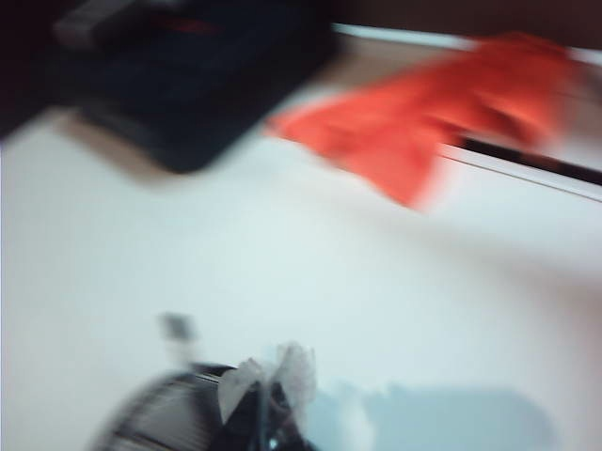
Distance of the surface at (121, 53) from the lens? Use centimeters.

51.6

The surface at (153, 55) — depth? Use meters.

0.481

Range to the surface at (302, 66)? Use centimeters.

50.2

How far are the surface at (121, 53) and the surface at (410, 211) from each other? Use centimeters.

40.1

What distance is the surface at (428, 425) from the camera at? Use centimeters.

24.3

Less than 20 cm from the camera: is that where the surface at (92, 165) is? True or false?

false

